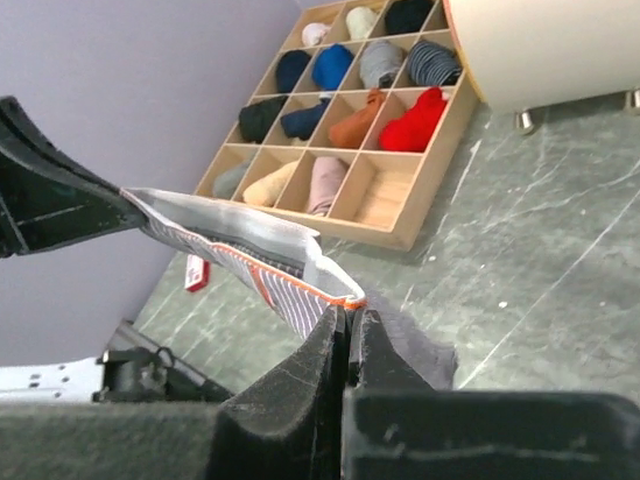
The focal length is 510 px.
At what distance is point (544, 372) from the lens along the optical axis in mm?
460

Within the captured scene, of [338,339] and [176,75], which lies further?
[176,75]

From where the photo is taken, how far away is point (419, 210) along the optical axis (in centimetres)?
62.7

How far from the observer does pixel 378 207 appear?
69.1 cm

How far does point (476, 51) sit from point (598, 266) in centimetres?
24.8

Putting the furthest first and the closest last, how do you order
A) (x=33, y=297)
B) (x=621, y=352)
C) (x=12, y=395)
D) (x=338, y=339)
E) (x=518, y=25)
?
(x=33, y=297) > (x=12, y=395) > (x=518, y=25) > (x=621, y=352) > (x=338, y=339)

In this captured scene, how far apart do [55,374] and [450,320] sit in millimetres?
460

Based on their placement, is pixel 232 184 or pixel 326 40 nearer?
pixel 232 184

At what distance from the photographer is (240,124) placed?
92.7cm

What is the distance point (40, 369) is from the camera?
620 mm

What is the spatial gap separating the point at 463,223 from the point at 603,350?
0.22 metres

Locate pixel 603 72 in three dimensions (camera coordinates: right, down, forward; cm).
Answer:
(28.0, -16.6, 47.5)

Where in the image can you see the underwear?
(246, 249)

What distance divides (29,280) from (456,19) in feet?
2.36

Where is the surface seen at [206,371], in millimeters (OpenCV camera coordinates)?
(-161, 190, 747)

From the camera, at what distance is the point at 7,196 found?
0.36 metres

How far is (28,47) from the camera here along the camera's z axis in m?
0.76

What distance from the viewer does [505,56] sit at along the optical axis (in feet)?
1.60
